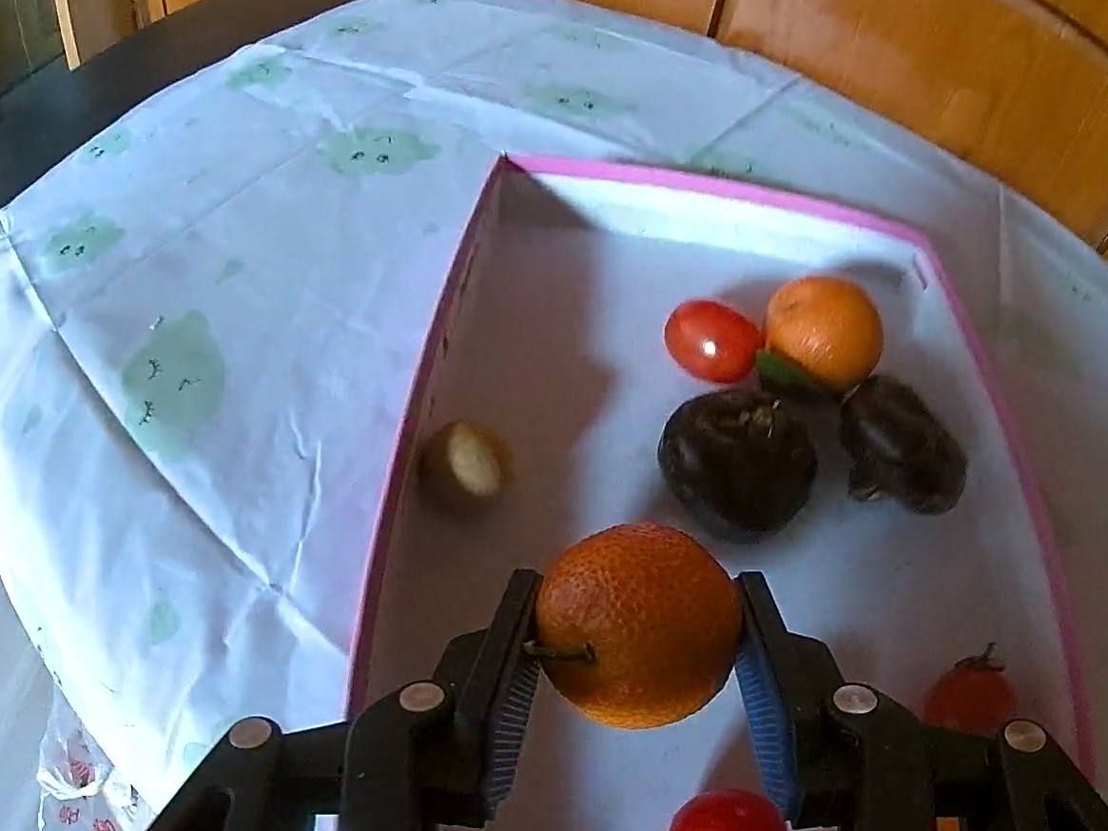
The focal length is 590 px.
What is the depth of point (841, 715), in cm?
6.9
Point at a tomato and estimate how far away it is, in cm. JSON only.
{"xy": [710, 337], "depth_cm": 17.6}
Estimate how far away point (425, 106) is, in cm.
27.3
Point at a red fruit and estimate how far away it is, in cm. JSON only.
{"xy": [969, 698], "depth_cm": 12.3}
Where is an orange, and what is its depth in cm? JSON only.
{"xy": [636, 594], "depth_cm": 9.7}
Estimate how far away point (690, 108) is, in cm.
30.9
